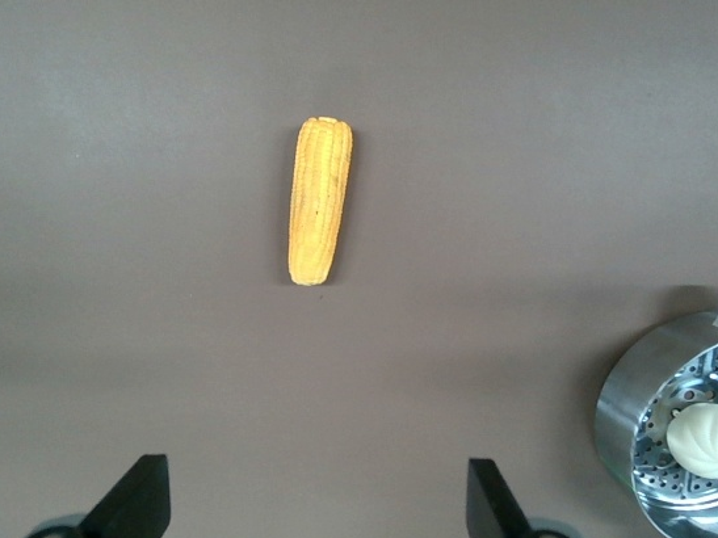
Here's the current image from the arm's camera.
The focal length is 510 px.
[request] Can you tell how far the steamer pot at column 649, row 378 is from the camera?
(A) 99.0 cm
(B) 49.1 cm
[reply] B
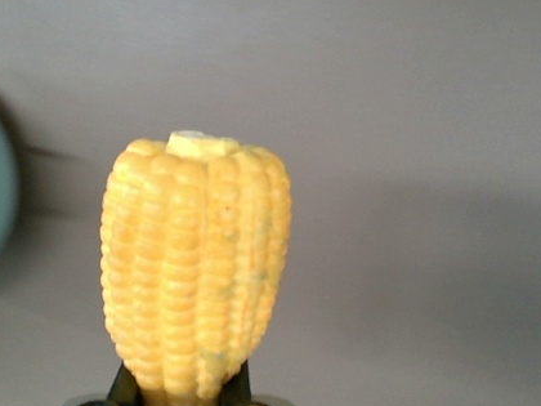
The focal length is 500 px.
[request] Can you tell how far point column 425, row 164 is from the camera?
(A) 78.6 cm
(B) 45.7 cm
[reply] B
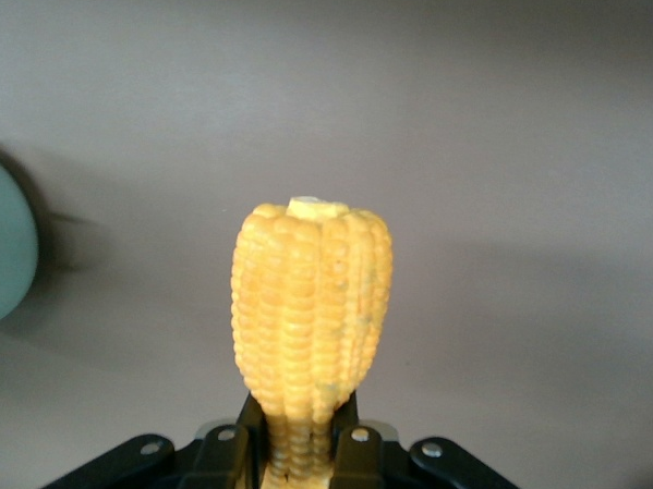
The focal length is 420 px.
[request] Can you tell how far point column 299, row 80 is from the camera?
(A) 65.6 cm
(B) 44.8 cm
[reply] B
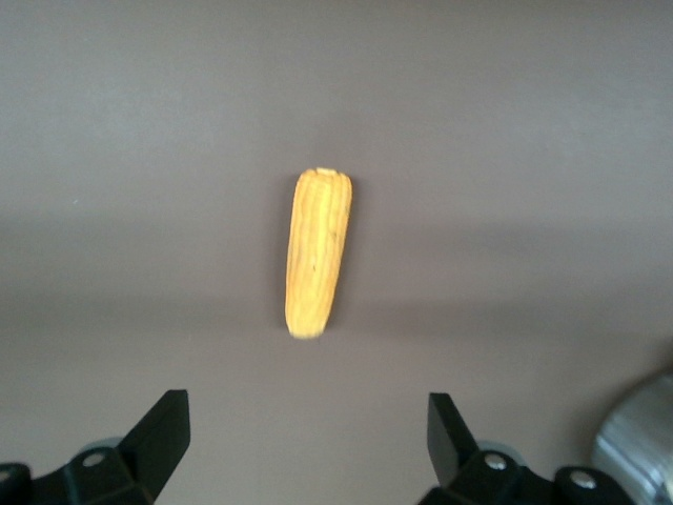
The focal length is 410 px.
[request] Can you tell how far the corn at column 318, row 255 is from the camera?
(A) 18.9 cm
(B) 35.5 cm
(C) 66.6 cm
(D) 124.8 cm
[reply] B
